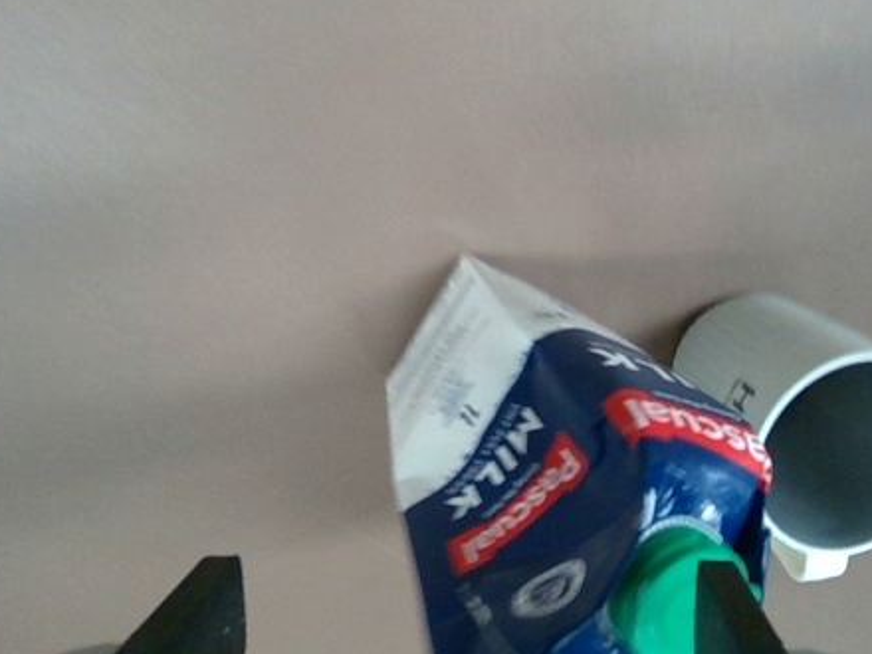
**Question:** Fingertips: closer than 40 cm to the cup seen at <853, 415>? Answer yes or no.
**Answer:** yes

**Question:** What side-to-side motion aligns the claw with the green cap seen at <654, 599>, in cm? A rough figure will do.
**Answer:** right: 4 cm

